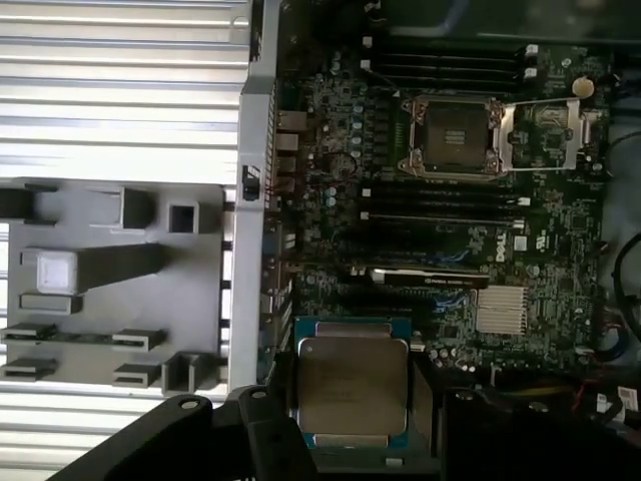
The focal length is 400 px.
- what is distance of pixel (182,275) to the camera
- Estimated at 396 mm.
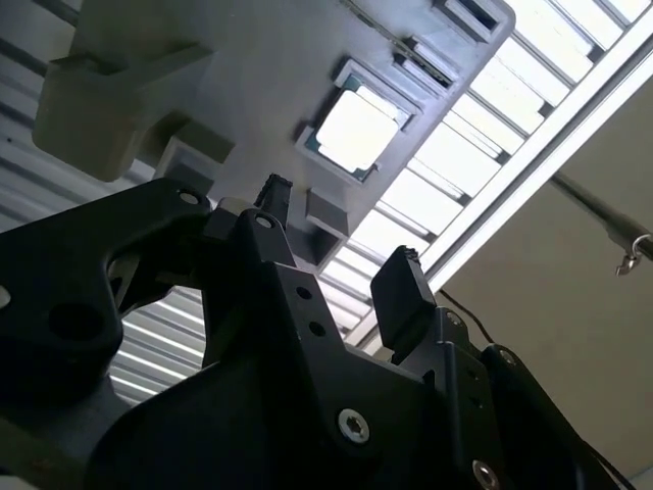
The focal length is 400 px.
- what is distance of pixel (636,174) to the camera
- Estimated at 1177 mm.
